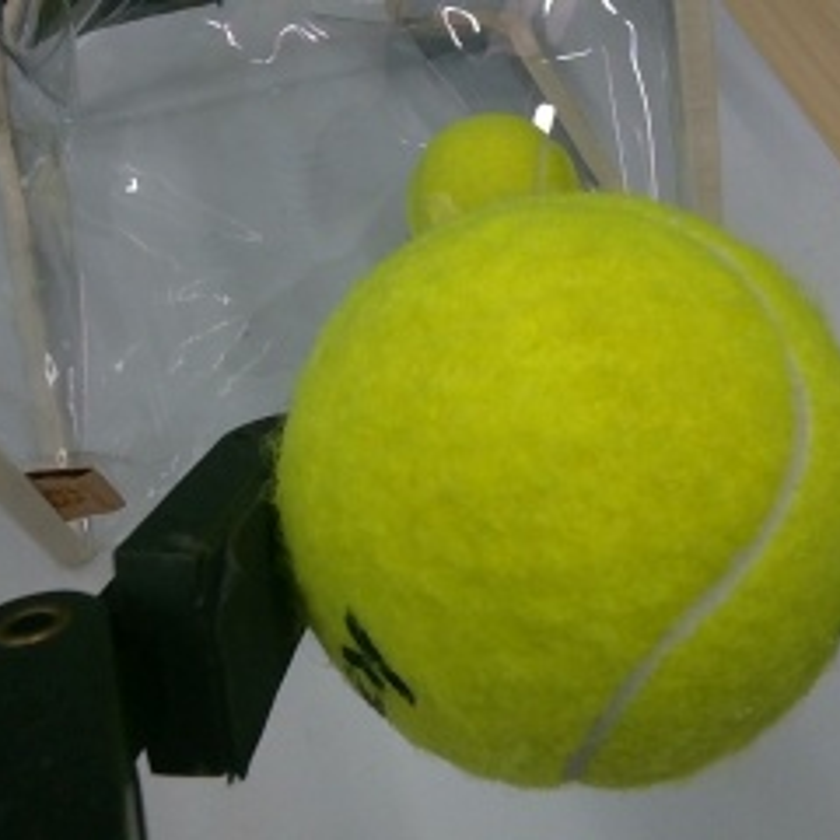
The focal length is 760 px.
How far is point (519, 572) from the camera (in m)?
0.062
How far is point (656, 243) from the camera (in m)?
0.073
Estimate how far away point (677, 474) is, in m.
0.063
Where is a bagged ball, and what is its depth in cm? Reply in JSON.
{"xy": [491, 162], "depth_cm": 26.1}
